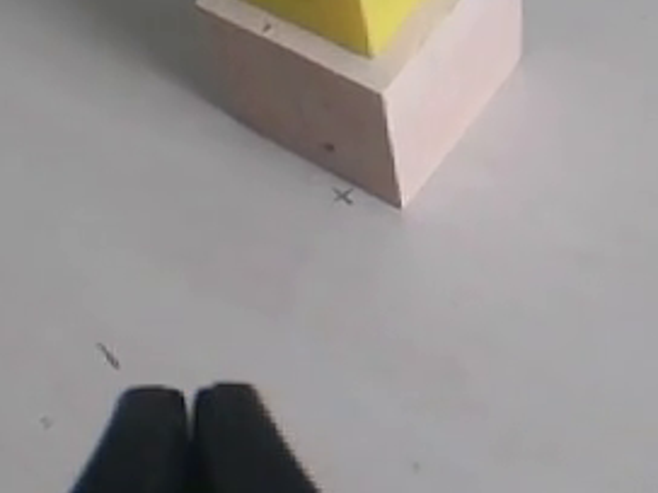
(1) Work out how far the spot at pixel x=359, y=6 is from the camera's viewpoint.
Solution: Roughly 363 mm from the viewpoint.
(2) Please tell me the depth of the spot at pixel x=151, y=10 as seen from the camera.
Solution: Maybe 510 mm.
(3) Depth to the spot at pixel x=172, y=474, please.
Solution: Looks like 99 mm.
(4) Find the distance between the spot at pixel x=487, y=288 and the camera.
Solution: About 434 mm from the camera.
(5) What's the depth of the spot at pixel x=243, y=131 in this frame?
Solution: About 476 mm.
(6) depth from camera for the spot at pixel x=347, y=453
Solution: Around 413 mm.
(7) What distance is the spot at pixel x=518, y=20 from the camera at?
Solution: The spot at pixel x=518, y=20 sits about 437 mm away.
